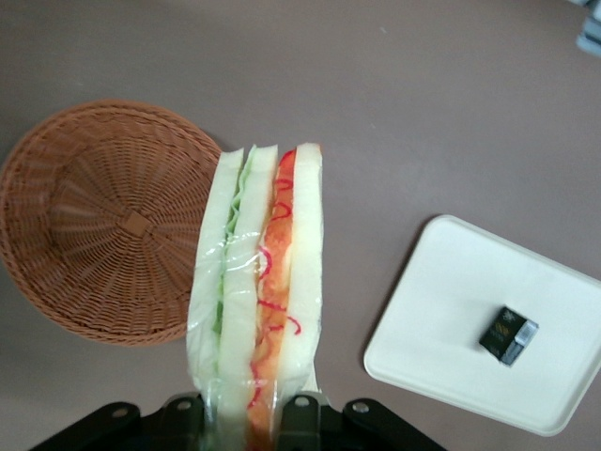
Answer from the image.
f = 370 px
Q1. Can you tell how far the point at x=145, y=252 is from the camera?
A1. The point at x=145, y=252 sits about 0.472 meters away.

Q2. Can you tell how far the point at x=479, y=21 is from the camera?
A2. The point at x=479, y=21 sits about 0.477 meters away.

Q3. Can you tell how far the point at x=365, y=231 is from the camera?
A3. The point at x=365, y=231 sits about 0.514 meters away.

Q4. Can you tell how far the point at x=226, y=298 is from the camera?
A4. The point at x=226, y=298 sits about 0.134 meters away.

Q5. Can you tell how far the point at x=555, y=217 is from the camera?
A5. The point at x=555, y=217 sits about 0.540 meters away.

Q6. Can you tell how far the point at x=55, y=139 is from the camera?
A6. The point at x=55, y=139 sits about 0.410 meters away.

